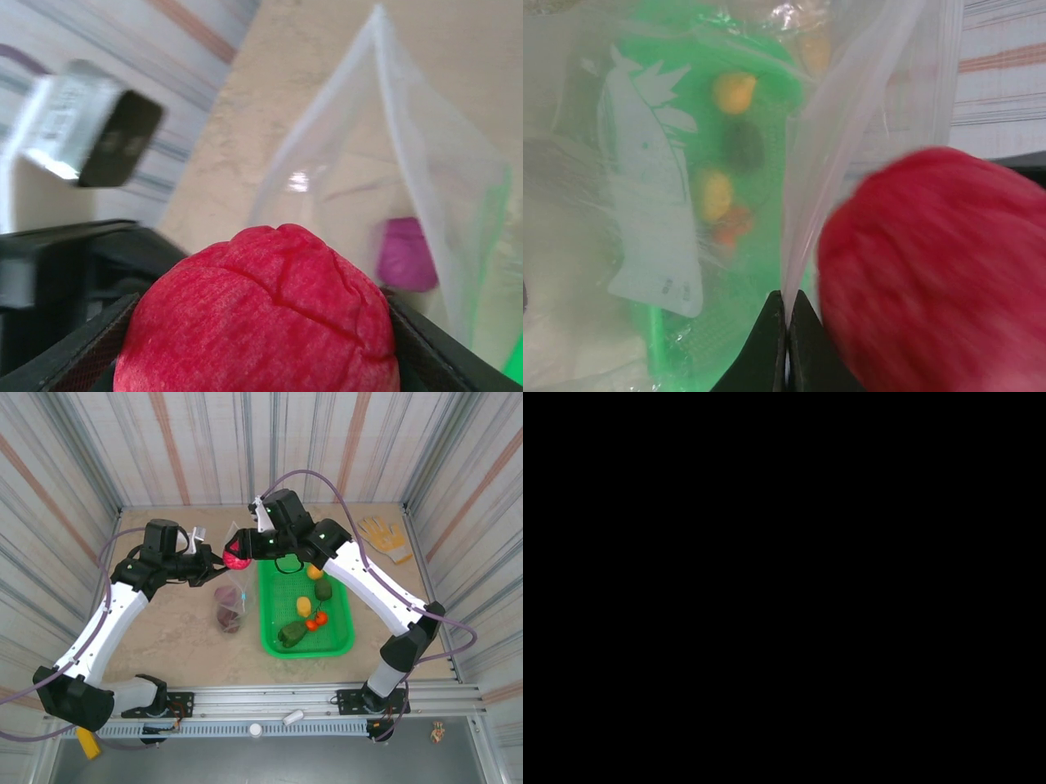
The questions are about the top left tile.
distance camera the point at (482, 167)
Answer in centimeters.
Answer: around 35.9 cm
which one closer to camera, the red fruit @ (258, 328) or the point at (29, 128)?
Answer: the red fruit @ (258, 328)
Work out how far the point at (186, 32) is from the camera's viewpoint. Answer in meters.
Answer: around 0.633 m
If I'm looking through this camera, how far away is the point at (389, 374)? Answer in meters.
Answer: around 0.082 m
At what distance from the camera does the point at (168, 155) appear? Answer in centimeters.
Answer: around 70.5 cm
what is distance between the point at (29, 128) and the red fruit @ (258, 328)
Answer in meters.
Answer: around 0.107 m
